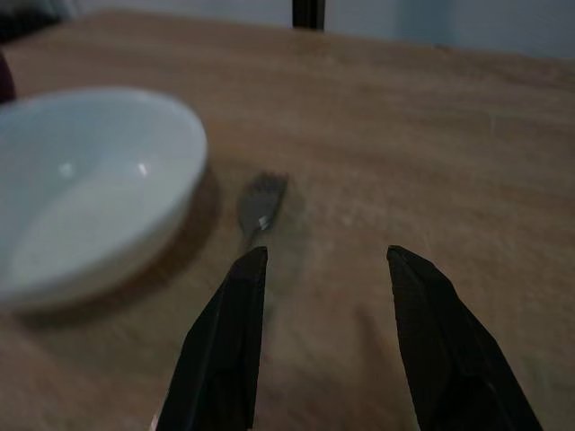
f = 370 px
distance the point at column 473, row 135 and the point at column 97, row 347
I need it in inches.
11.3

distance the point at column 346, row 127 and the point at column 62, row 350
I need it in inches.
9.3

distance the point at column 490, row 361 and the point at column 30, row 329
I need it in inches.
7.4

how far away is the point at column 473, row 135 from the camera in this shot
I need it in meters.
0.283

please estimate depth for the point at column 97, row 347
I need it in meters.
0.160

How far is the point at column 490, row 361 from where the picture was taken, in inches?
2.6

